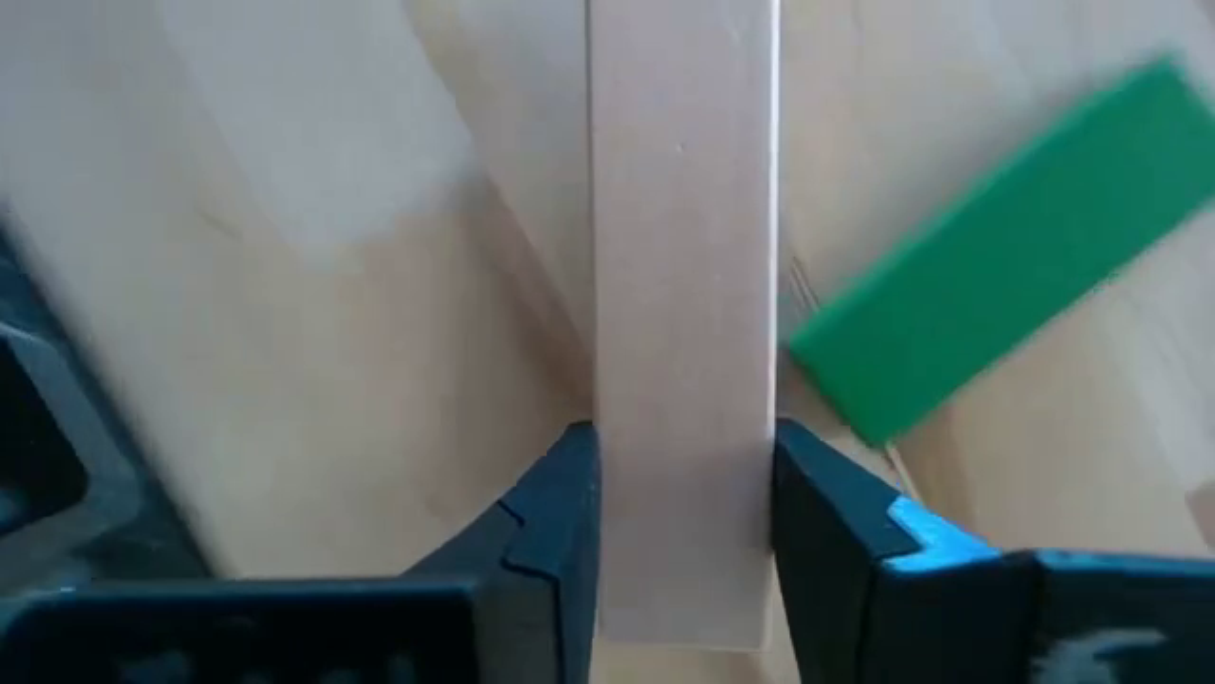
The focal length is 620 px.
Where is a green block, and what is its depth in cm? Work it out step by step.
Pixel: (1094, 190)
Endpoints: (971, 192), (1060, 311)
Span in pixels = sqrt((1060 - 971)^2 + (311 - 192)^2) = 149 px
Real span ≈ 2.5 cm
Depth = focal length * real span / span in pixels = 620 * 2.5 / 149 = 10.4 cm
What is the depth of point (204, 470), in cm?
13.0
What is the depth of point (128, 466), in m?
0.121
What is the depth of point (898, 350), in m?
0.107
